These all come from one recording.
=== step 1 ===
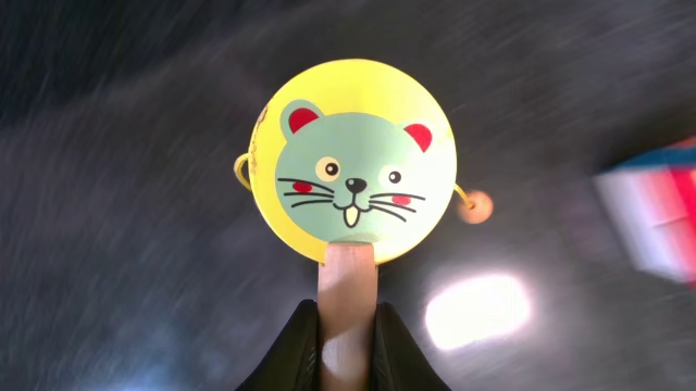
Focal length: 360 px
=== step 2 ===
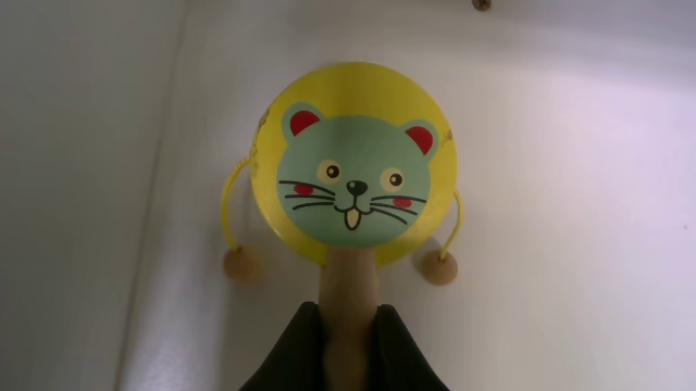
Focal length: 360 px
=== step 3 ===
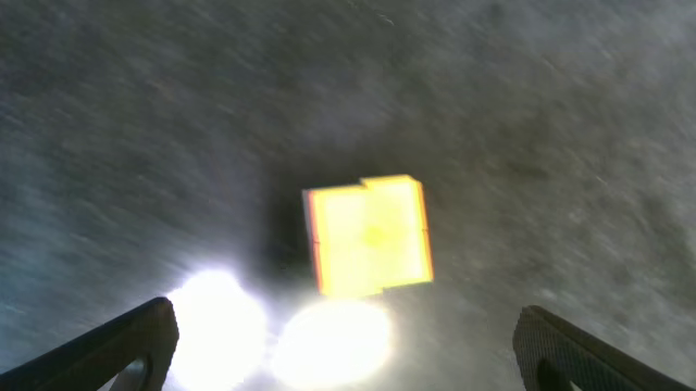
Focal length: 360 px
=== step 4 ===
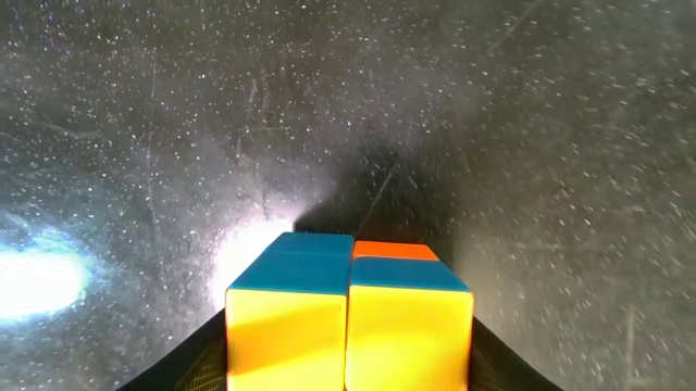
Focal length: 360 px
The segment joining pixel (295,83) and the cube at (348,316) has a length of 3.3 in.
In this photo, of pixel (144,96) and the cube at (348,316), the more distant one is pixel (144,96).
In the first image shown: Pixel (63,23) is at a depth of 7.7 in.
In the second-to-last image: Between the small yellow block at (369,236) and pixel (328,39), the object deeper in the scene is pixel (328,39).
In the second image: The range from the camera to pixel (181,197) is 5.8 in.
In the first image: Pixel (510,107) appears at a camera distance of 6.8 in.
